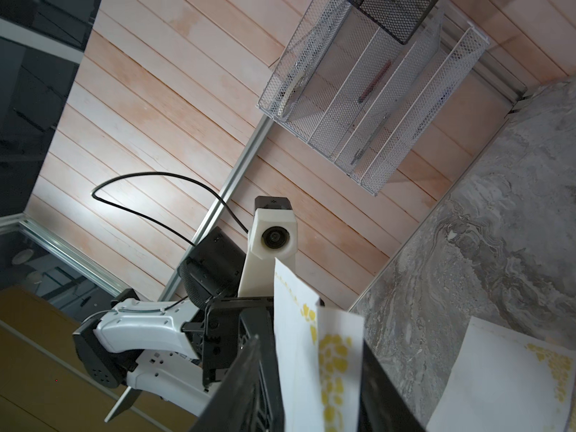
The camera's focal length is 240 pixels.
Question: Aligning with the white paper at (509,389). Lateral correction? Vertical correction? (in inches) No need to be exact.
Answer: right: 7 / down: 6

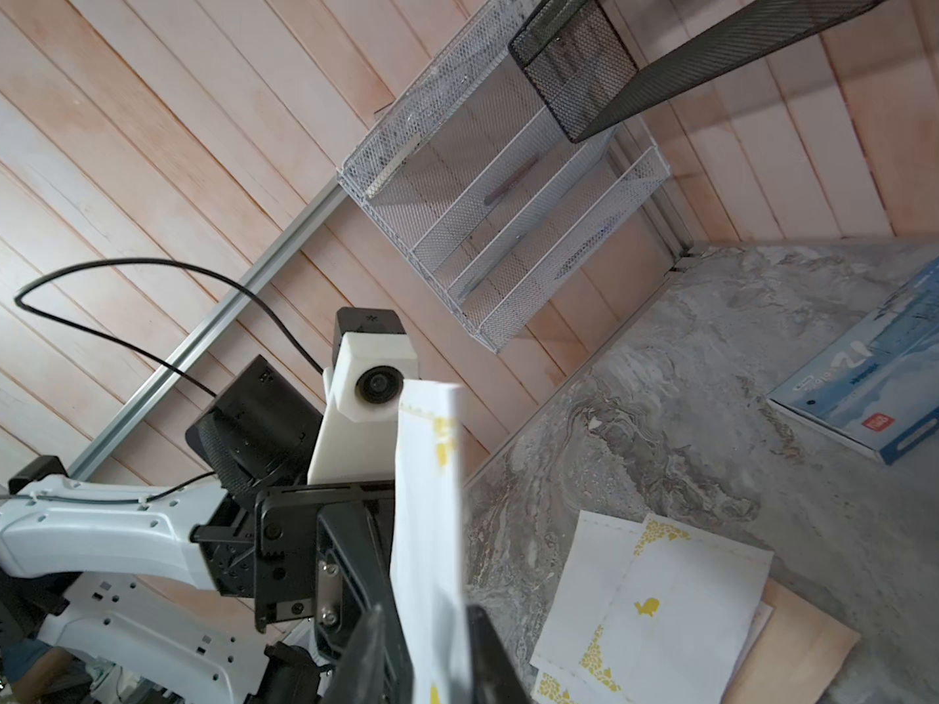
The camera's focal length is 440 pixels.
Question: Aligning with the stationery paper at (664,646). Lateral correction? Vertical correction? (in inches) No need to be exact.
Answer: right: 7 / down: 9

